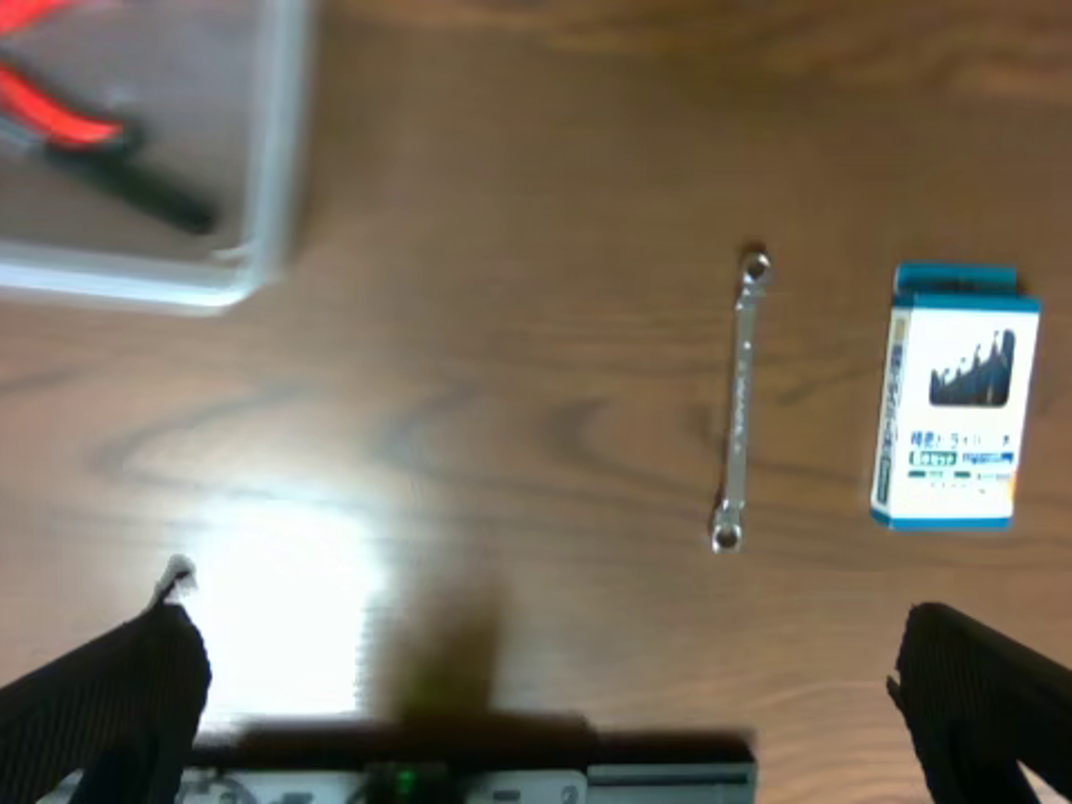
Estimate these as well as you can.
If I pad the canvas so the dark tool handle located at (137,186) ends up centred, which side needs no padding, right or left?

Right.

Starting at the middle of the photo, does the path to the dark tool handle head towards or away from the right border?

Away from.

